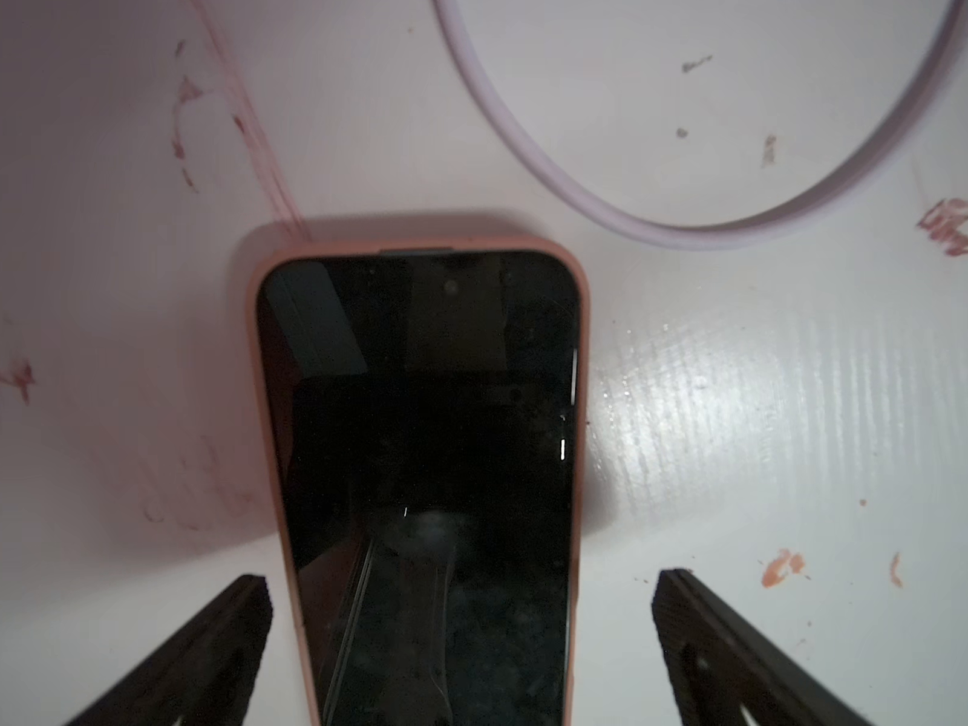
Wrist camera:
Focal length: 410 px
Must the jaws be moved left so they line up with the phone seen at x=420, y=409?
Yes.
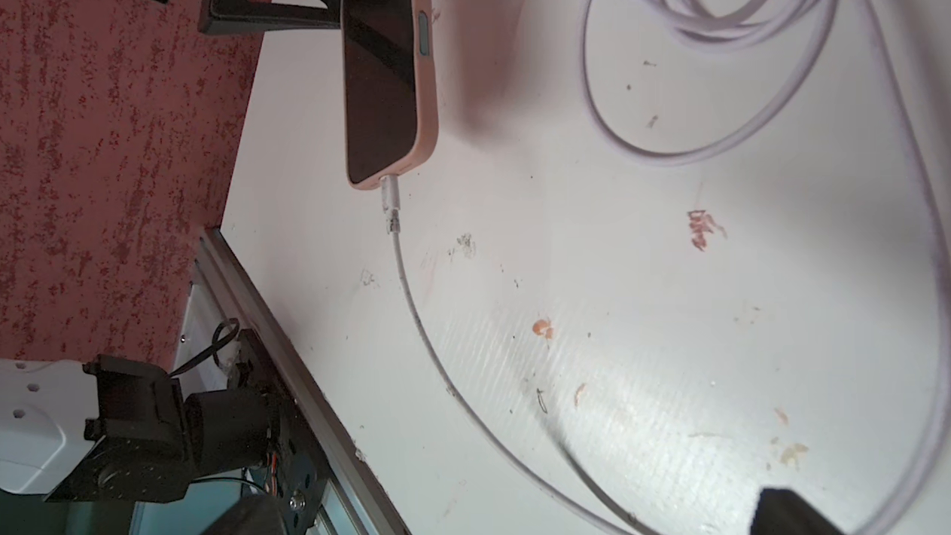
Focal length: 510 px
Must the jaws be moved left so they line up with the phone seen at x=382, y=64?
Yes.
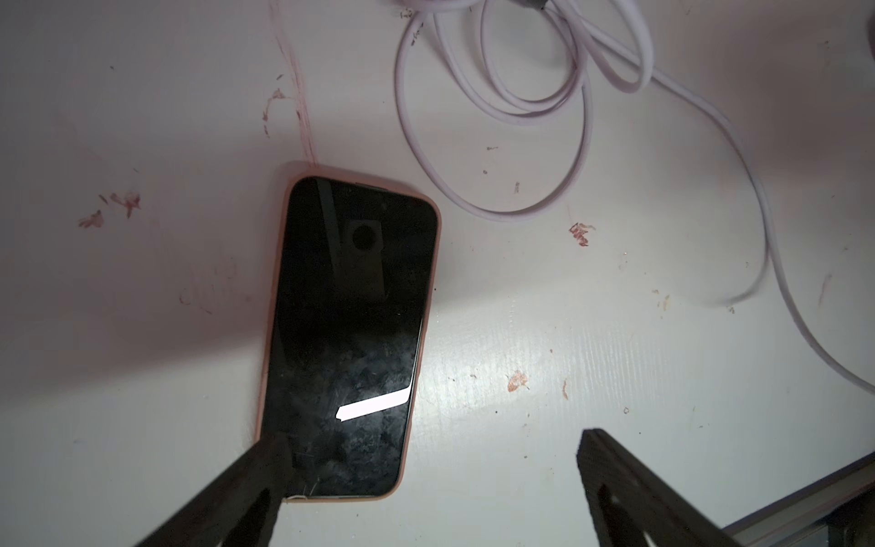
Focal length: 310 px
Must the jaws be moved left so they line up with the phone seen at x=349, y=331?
Yes.
